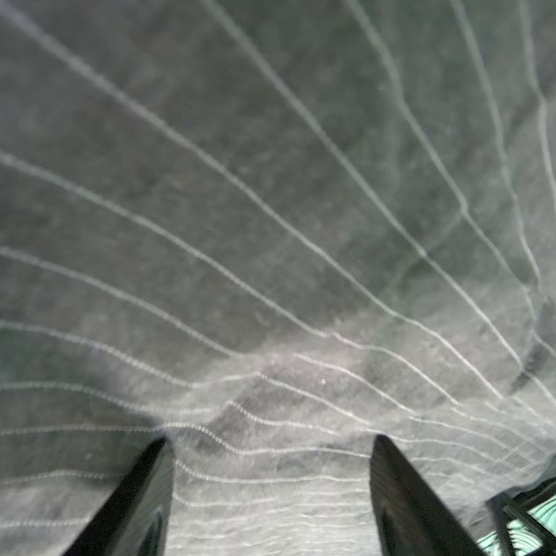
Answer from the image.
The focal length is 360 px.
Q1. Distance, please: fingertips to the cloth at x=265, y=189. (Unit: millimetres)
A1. That's about 69 millimetres.

